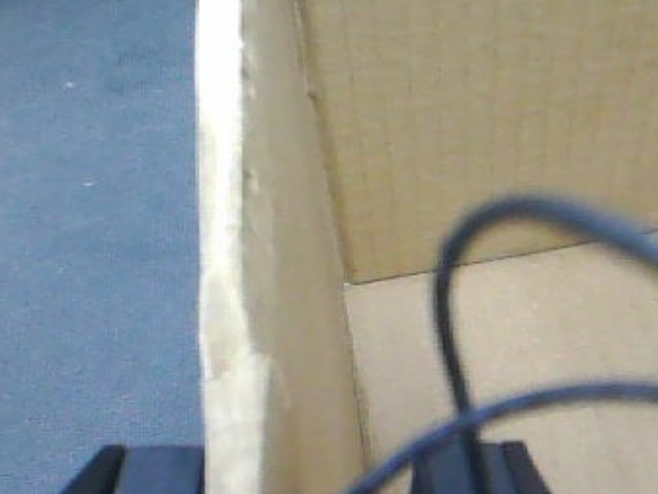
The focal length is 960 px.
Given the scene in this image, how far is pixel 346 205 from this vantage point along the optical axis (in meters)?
0.315

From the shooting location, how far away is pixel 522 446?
0.341 feet

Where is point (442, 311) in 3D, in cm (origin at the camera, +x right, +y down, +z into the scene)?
(3.9, 2.2, 33.1)

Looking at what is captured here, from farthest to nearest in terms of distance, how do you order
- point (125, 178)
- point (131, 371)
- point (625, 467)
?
point (125, 178), point (131, 371), point (625, 467)

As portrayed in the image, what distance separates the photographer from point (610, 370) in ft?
1.009

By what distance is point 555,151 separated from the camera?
316mm

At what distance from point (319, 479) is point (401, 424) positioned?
17.9 cm

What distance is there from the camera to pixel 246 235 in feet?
0.348

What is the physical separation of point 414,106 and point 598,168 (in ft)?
0.238

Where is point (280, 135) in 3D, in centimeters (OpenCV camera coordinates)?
(-0.7, -1.7, 14.6)

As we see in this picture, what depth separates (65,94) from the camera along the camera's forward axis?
2.456 feet

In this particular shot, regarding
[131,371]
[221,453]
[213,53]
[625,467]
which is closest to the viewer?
[221,453]

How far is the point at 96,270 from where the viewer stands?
0.576 meters

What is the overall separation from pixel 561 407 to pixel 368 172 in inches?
3.72

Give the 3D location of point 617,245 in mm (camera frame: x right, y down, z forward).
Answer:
(100, -1, 340)

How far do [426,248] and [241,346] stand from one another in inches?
9.49

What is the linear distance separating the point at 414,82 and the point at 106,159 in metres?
0.414

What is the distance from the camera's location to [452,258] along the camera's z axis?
1.108 feet

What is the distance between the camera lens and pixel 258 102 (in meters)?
0.127

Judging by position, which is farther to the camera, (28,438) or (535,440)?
(28,438)

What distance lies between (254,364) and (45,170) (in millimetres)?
611

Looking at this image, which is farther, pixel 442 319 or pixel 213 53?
pixel 442 319

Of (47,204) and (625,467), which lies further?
(47,204)
